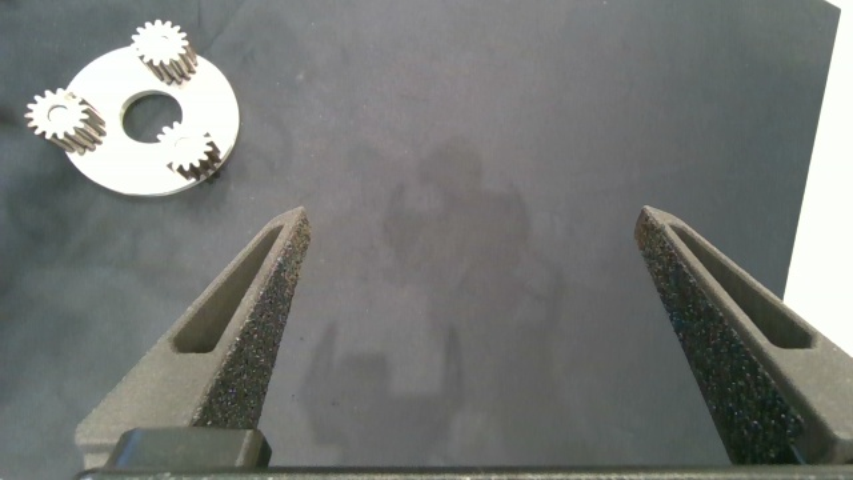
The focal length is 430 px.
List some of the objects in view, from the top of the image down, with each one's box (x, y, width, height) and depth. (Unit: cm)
small metal gear: [132, 20, 65, 64]; 34.5 cm
silver planetary gear carrier: [25, 20, 215, 176]; 33.9 cm
small metal gear: [25, 88, 80, 67]; 33.2 cm
small metal gear: [157, 123, 66, 57]; 34.8 cm

